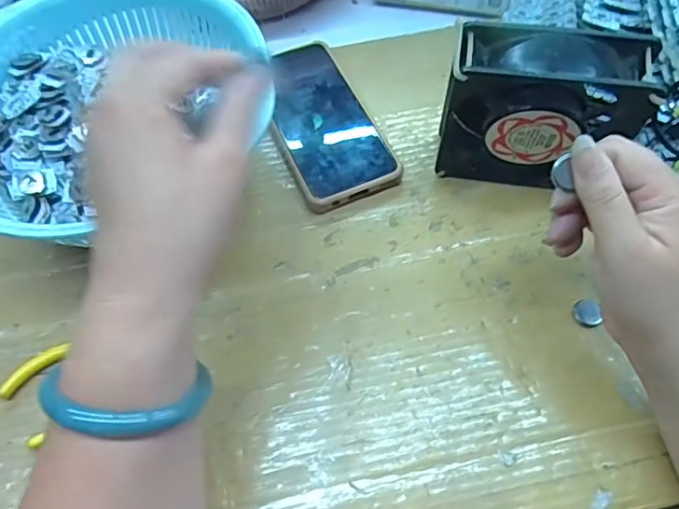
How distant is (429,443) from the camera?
0.322 meters

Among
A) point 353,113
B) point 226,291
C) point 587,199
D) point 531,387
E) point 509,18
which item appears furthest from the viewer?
point 509,18

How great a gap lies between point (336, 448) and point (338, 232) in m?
0.154

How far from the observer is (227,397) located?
0.339 metres

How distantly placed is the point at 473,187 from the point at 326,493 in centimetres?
24.1

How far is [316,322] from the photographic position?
36.5cm

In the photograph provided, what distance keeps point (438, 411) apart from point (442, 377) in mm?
22

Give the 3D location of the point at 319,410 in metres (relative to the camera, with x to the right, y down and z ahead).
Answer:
(-0.013, 0.099, 0.334)

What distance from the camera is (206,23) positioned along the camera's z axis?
411 mm

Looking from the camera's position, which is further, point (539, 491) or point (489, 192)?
point (489, 192)

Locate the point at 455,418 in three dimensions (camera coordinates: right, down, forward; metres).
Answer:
(0.072, 0.102, 0.329)

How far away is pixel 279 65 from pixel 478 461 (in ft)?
1.145

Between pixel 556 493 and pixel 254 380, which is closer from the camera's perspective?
pixel 556 493

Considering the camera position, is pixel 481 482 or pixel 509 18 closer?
pixel 481 482

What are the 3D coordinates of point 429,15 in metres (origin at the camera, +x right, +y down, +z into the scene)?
(0.086, -0.230, 0.508)

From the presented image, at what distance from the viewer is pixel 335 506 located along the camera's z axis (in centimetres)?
30.7

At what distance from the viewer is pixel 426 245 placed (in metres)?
0.389

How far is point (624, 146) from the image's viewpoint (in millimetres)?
271

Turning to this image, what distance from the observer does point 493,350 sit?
34.9 centimetres

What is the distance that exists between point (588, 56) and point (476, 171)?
4.49 inches

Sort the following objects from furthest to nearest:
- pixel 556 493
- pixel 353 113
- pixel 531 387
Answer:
pixel 353 113 → pixel 531 387 → pixel 556 493

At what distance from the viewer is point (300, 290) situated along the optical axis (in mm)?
376

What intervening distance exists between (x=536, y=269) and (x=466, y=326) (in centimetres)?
6.9
